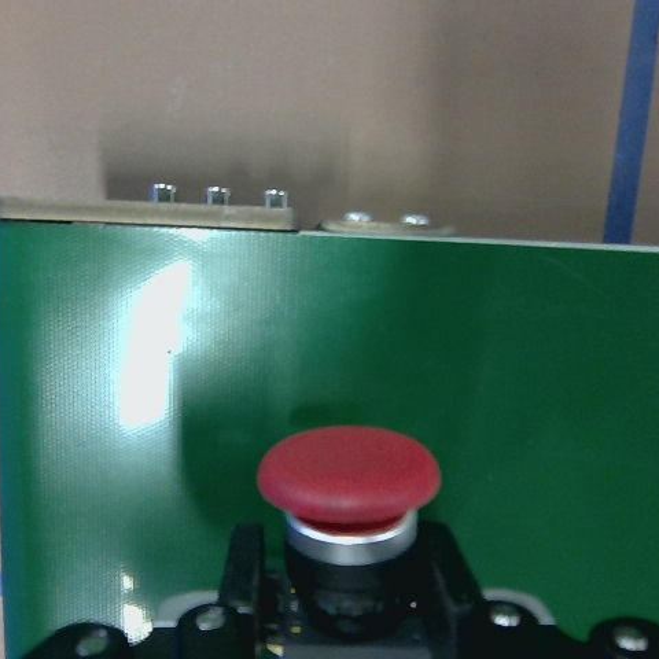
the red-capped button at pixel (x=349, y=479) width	41 millimetres
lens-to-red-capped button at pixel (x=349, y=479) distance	137 millimetres
